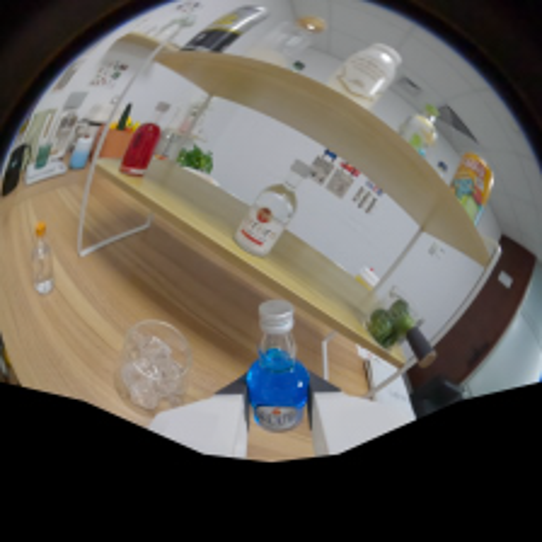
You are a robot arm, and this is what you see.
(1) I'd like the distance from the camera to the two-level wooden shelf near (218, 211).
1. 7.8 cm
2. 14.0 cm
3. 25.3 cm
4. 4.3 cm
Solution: 3.
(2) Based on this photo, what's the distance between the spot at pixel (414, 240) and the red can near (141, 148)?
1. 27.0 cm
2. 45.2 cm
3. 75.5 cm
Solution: 2.
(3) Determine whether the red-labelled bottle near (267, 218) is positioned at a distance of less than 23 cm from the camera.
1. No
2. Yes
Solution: 2.
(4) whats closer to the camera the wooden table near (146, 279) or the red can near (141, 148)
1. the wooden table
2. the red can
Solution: 2.
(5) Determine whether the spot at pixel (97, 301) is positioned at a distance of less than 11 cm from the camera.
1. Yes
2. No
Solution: 2.
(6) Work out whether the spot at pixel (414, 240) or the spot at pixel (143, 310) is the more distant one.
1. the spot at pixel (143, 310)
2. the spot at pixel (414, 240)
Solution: 2.
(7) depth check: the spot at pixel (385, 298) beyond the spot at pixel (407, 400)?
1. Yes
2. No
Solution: 2.
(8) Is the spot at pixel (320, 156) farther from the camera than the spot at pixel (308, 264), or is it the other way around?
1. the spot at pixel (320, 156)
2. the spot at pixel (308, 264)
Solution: 1.
